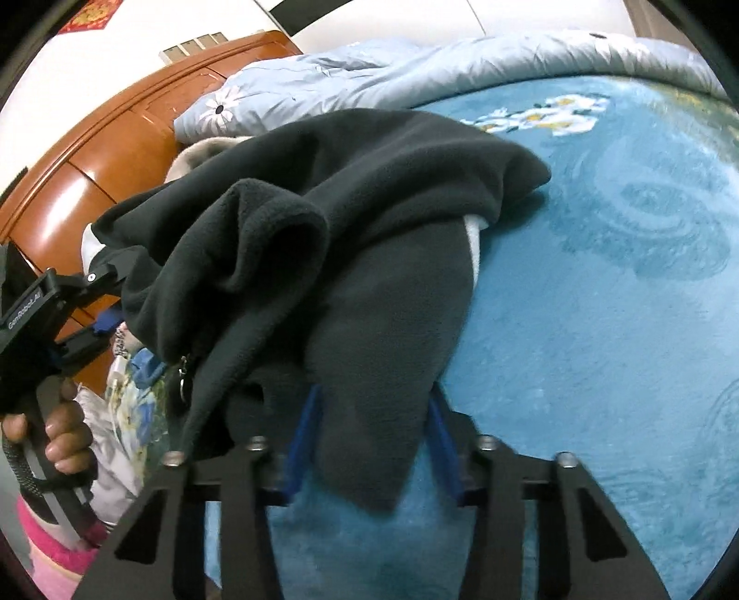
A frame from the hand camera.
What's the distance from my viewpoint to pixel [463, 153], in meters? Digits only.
0.120

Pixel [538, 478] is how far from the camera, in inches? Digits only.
2.4

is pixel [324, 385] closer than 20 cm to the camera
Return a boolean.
true

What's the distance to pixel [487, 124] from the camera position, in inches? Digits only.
10.5

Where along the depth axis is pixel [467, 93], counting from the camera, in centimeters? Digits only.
36.4

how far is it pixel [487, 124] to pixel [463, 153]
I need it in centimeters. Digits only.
23.4

